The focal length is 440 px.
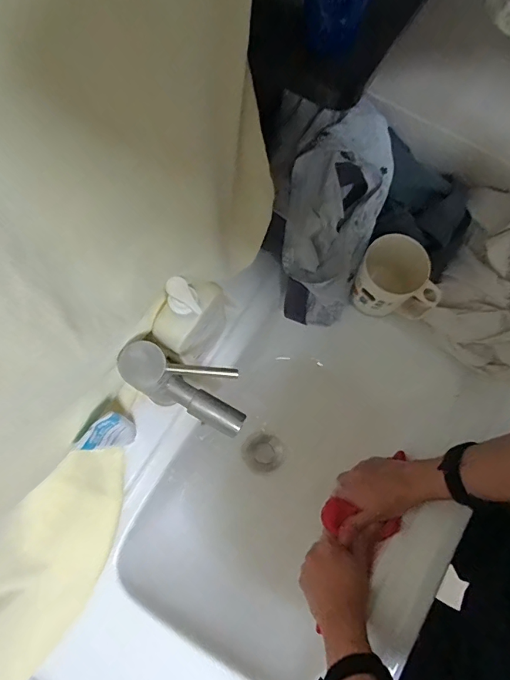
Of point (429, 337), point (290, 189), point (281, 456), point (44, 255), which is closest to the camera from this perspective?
point (44, 255)

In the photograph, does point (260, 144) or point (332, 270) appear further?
point (332, 270)

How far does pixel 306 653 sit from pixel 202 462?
281 millimetres

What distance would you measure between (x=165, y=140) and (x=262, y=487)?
55.5 centimetres

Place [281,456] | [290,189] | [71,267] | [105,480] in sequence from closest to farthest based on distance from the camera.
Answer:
[71,267] → [290,189] → [105,480] → [281,456]

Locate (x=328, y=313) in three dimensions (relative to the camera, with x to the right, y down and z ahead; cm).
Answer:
(10.3, -3.7, 61.6)

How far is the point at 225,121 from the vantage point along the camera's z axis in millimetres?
273

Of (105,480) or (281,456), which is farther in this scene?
(281,456)

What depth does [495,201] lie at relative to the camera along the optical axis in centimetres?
54.3

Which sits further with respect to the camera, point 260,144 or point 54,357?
point 260,144

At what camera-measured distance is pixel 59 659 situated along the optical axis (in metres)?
0.521

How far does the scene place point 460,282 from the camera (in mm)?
567

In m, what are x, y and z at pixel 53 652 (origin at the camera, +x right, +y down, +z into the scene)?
(-0.240, 0.372, 0.522)

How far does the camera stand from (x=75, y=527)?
1.726 ft

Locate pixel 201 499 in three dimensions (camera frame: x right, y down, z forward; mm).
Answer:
(-79, 237, 652)

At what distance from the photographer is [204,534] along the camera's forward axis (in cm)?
62.7

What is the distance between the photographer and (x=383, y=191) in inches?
21.19

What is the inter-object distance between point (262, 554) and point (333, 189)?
0.504 metres

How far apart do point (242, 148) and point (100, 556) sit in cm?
50.8

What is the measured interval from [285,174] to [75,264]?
33.8cm

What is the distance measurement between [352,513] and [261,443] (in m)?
0.186

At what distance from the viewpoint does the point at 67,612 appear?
53.2 cm

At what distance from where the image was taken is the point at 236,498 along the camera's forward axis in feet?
2.182
